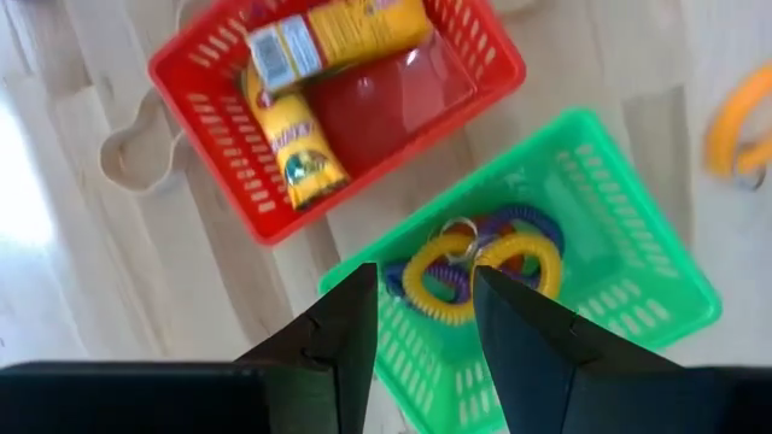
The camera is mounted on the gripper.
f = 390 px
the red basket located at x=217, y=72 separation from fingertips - 18.7 centimetres.
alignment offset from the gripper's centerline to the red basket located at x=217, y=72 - Left 10.8 centimetres / up 5.9 centimetres.
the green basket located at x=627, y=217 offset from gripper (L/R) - Right 10.3 centimetres.
